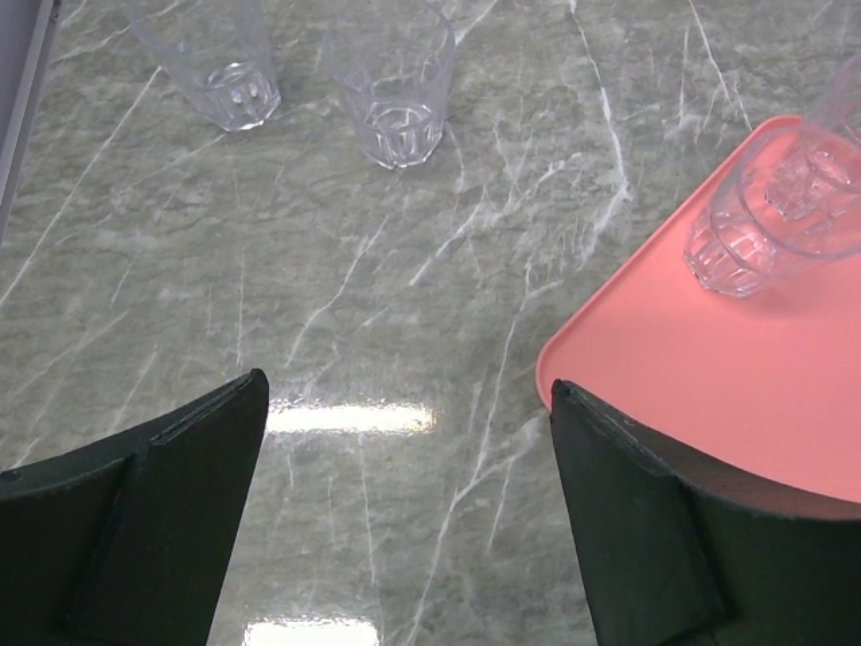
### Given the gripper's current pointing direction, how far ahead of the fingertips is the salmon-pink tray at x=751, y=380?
About 11.7 centimeters, forward only.

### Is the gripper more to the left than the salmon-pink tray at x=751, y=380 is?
yes

